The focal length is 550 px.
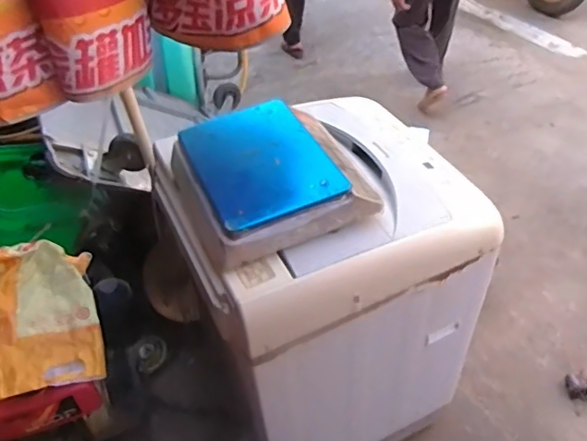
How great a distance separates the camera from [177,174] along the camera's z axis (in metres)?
1.082

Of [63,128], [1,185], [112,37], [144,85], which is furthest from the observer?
[144,85]

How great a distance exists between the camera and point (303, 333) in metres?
0.974

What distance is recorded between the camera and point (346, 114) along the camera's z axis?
1242 mm

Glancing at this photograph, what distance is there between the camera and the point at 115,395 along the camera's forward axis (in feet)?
4.426

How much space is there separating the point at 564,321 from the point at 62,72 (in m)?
1.865

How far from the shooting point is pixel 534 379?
1816 millimetres

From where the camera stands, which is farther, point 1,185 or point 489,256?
point 1,185

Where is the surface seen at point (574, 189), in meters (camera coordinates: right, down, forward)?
(1.221, -0.132, 2.421)

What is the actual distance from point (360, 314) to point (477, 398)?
0.993m

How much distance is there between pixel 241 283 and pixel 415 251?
0.993 ft

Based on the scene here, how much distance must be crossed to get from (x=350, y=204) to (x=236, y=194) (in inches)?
7.63

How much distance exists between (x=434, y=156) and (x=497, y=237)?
8.87 inches

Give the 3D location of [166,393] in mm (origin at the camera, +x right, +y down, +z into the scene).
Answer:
(-432, 589, 1850)

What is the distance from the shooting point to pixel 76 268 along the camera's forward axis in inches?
46.98

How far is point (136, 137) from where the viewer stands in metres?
1.417

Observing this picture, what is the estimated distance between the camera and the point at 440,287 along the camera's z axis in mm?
1065

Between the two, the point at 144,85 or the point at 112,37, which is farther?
the point at 144,85

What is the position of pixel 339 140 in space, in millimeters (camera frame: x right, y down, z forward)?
(99, -174, 1191)

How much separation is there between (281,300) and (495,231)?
0.445 meters

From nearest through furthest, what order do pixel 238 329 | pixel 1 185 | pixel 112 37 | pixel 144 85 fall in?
pixel 112 37 < pixel 238 329 < pixel 1 185 < pixel 144 85

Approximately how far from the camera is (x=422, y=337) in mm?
1171

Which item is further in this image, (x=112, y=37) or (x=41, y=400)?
(x=41, y=400)
